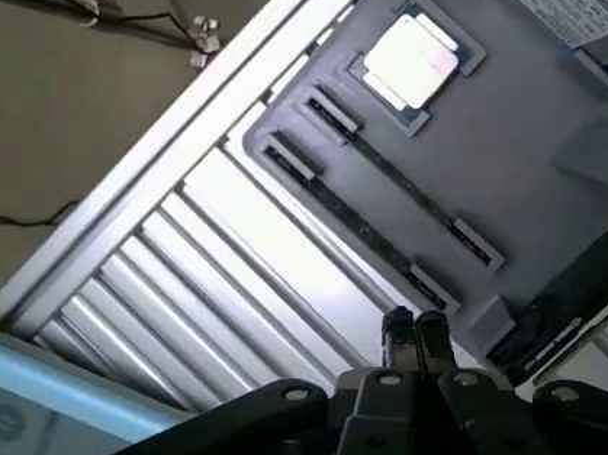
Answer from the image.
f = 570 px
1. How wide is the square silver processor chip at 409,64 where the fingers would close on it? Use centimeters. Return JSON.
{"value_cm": 4.8}
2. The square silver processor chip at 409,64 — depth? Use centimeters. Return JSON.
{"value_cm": 31.3}
